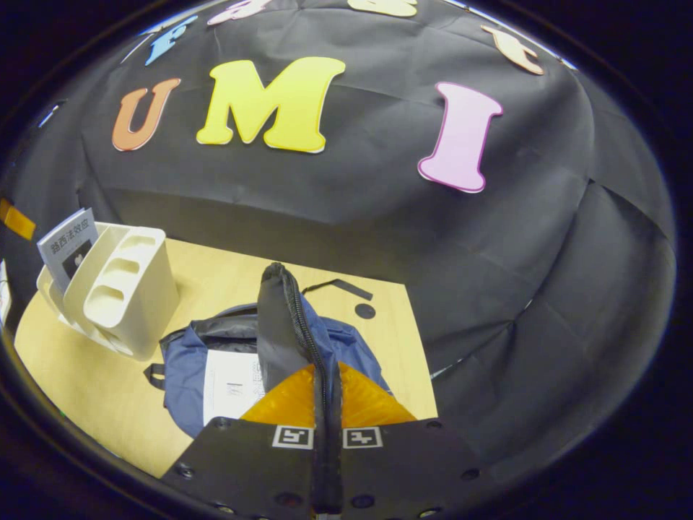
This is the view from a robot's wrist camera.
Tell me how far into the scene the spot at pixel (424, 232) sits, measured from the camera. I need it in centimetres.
61.1 cm
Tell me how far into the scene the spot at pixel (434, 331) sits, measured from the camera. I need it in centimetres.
78.4 cm
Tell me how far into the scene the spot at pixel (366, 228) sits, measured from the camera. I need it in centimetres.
62.2 cm
